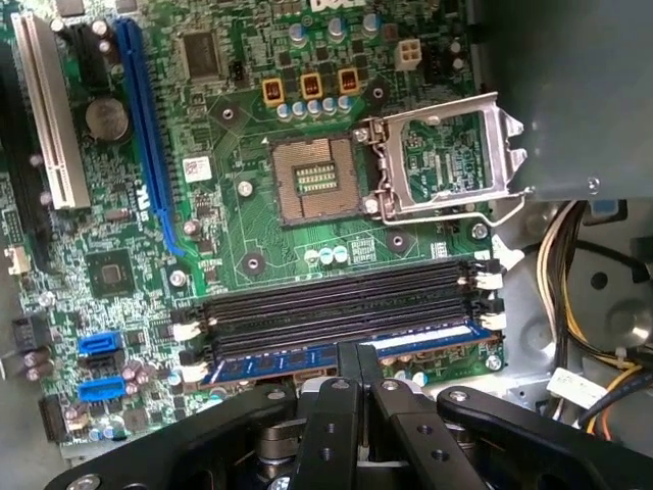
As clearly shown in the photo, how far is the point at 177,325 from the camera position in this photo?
0.622ft

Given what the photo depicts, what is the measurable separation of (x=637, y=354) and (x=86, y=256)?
278 millimetres

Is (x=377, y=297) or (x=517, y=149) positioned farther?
(x=377, y=297)

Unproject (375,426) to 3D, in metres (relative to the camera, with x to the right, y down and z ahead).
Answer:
(0.013, 0.048, 0.110)

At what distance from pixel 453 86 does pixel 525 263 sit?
0.339ft

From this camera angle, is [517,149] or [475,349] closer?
[517,149]

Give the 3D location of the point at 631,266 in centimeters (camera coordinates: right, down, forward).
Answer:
(17.2, 1.0, 22.6)

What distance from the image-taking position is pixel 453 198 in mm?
189

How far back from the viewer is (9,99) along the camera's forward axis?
186mm

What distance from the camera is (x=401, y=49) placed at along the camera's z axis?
19.0 centimetres

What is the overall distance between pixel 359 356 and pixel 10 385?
170 millimetres

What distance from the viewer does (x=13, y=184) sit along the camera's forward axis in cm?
18.8

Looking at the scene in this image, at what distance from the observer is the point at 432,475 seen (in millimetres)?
72

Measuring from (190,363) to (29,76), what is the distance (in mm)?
151

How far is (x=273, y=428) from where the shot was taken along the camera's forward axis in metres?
0.105

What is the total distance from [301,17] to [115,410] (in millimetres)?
221

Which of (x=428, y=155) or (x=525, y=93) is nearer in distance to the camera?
(x=525, y=93)

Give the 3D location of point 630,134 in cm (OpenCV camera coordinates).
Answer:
(9.4, -3.6, 12.4)

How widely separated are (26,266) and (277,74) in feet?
0.513

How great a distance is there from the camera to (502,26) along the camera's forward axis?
0.606 feet

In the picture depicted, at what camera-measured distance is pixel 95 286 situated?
202 mm
